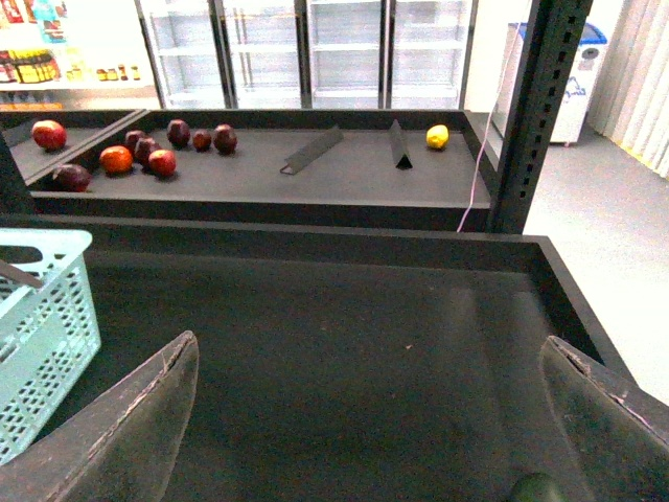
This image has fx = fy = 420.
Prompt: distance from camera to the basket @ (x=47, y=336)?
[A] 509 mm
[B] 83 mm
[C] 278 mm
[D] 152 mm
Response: A

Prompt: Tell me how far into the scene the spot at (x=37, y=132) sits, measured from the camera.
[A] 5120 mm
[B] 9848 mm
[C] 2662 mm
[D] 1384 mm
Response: D

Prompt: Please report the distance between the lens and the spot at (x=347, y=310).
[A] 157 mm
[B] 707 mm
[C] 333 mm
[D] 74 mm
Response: B

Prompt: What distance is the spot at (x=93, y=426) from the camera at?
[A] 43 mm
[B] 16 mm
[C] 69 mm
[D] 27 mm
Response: C

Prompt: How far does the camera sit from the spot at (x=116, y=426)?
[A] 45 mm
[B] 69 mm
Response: B

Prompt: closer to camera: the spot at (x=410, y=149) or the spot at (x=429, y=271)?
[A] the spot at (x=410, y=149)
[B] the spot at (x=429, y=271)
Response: B

